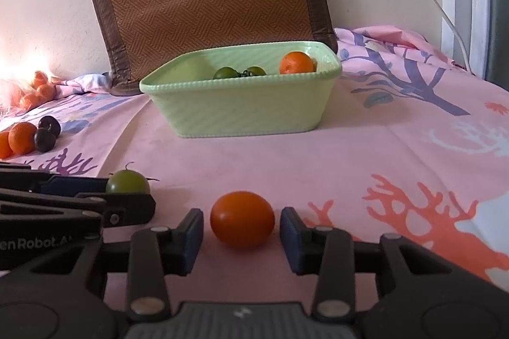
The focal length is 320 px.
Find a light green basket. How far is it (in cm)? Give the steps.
Pixel: (201, 106)
Edges: (150, 96), (332, 84)
Size in pixels = √((332 − 150)² + (96 − 84)²) = 182 px
Physical size ≈ 14.4 cm
Depth = focal length × physical size / size in pixels = 320 × 14.4 / 182 = 25.3 cm
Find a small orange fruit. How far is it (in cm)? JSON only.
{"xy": [0, 148], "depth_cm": 27.7}
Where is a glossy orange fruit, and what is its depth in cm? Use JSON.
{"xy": [21, 136], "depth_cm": 27.8}
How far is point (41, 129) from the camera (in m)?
0.287
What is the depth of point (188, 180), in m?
0.214
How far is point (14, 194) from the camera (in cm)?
10.3
